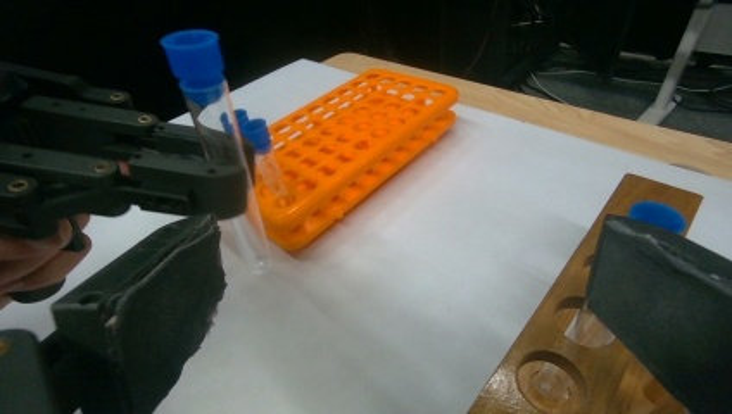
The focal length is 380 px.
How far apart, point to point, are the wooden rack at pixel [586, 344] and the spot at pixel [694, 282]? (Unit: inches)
3.6
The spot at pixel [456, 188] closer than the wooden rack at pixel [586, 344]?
no
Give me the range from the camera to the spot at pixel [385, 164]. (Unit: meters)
0.347
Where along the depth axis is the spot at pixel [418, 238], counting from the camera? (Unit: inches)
12.0
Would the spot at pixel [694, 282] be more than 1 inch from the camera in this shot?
yes
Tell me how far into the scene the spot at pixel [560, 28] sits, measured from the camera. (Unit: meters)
1.835
